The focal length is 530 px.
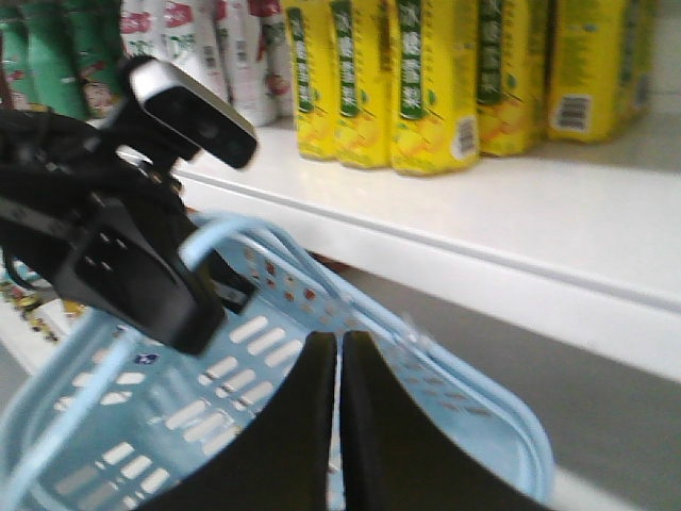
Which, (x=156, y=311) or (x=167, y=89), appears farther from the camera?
(x=167, y=89)

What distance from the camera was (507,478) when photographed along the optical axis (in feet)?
0.955

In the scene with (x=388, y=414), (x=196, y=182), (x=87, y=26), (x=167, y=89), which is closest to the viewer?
(x=388, y=414)

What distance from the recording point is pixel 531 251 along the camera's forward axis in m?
0.261

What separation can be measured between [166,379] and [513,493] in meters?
0.415

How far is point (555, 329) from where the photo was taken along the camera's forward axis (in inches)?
9.76

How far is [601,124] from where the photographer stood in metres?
0.390

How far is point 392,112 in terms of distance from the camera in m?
0.379

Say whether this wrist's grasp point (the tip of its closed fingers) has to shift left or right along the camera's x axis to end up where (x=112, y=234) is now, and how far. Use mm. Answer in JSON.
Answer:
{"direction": "left", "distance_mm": 97}

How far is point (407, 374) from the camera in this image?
307mm

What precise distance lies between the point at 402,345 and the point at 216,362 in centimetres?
22.2

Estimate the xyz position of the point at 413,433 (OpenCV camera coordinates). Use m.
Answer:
(0.010, 0.029, 0.077)

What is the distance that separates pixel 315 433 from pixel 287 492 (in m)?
0.016

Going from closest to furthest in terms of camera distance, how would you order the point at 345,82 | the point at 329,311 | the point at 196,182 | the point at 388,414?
1. the point at 388,414
2. the point at 329,311
3. the point at 345,82
4. the point at 196,182

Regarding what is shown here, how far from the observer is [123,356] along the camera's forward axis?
21.6 cm

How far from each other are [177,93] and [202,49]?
38.7 cm

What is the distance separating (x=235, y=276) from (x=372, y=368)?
0.228 m

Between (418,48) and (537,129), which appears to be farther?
(537,129)

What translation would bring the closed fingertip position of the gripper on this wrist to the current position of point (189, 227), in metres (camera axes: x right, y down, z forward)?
(-0.069, -0.035, 0.119)

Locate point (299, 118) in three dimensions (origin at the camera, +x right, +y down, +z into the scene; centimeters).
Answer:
(-3.6, -9.9, 43.7)

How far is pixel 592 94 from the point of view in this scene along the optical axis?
0.379m

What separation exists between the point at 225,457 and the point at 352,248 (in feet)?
0.850

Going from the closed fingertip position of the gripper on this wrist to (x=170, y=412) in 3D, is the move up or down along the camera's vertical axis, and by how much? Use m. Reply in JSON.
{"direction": "down", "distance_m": 0.114}

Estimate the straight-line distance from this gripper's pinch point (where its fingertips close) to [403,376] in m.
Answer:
0.212

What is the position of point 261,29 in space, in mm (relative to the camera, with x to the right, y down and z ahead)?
(-91, -231, 587)

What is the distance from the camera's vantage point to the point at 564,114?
393 mm

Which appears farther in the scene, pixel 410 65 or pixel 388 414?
pixel 410 65
